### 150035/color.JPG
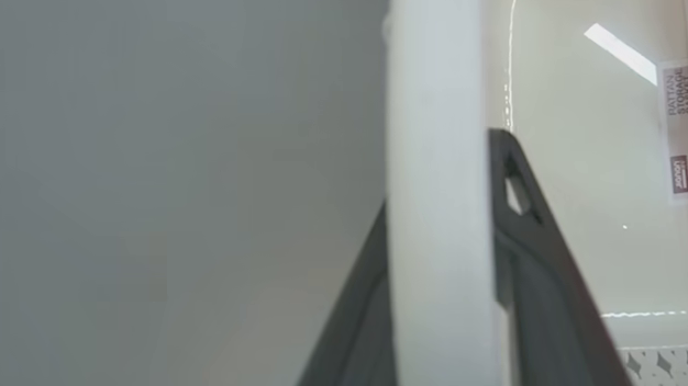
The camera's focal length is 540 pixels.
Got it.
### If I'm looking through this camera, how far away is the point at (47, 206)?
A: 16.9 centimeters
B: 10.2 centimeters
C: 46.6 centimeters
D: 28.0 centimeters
D: 28.0 centimeters

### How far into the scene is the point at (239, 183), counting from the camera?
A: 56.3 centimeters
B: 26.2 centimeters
B: 26.2 centimeters

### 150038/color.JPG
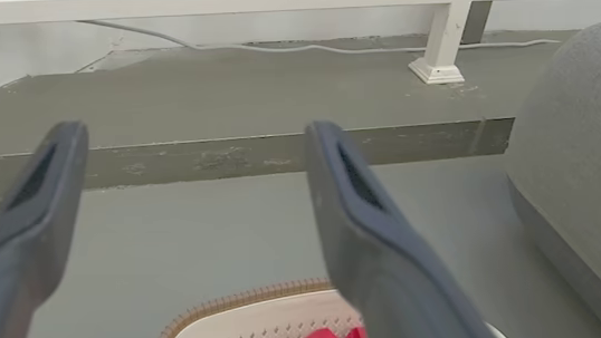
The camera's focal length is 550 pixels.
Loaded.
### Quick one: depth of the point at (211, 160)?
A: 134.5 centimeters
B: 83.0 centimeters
B: 83.0 centimeters

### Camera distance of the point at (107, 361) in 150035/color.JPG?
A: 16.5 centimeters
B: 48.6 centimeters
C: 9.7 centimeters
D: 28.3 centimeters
D: 28.3 centimeters

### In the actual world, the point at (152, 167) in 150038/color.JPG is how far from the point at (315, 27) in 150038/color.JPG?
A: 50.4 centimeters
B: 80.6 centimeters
A: 50.4 centimeters

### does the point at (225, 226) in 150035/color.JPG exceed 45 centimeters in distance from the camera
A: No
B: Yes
A: No

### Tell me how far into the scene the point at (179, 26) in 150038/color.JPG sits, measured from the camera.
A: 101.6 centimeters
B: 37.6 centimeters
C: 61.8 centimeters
A: 101.6 centimeters

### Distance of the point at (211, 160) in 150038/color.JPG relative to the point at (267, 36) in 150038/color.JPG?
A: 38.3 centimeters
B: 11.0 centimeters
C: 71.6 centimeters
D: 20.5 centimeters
A: 38.3 centimeters

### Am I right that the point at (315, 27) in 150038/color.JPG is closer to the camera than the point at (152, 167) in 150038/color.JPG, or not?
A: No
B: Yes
A: No

